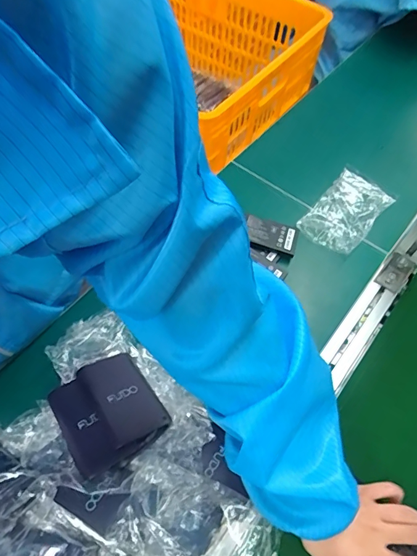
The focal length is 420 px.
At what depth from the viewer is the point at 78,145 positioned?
0.15m

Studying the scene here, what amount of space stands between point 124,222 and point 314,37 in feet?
3.04

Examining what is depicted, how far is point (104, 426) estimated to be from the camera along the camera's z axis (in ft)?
1.50

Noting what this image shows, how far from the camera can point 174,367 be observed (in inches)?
13.53

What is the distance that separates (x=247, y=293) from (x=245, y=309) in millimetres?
12

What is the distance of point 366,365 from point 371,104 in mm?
580

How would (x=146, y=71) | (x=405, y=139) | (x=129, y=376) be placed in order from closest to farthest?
(x=146, y=71)
(x=129, y=376)
(x=405, y=139)

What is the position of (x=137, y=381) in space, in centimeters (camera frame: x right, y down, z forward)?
(-8.5, 12.4, 50.5)

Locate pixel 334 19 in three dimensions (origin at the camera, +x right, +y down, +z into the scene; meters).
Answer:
(0.312, -0.641, 1.041)

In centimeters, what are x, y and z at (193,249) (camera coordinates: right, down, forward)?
(-0.9, -1.8, 26.0)

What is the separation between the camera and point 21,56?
0.13 m

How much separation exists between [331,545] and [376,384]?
63.9 cm

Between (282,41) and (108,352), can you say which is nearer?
(108,352)

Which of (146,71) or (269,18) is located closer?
(146,71)

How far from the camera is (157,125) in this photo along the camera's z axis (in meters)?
0.19

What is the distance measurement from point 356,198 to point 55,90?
0.61 metres

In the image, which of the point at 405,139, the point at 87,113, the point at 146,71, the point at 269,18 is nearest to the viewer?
the point at 87,113

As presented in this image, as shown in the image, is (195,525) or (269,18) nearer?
(195,525)

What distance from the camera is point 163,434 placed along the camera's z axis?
0.47m

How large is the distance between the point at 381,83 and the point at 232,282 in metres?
0.81

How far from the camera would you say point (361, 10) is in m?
0.95

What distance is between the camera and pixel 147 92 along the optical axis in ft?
0.61

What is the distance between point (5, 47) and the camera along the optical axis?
0.414 ft
